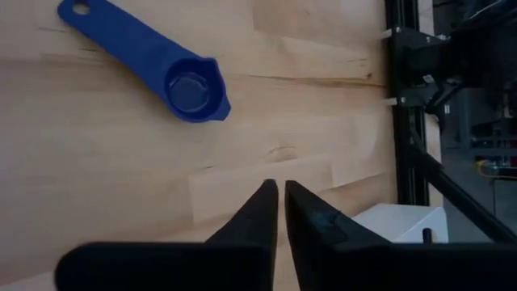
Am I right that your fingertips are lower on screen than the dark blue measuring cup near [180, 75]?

Yes.

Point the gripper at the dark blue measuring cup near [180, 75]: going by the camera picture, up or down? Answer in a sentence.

As shown by the wrist cam, the gripper reaches the dark blue measuring cup near [180, 75] in aim by moving up.

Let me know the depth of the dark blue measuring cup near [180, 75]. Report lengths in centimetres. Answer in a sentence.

The range from the camera to the dark blue measuring cup near [180, 75] is 21.1 centimetres.

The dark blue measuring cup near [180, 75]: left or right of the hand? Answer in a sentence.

The lateral correction needed for the dark blue measuring cup near [180, 75] is to the left.

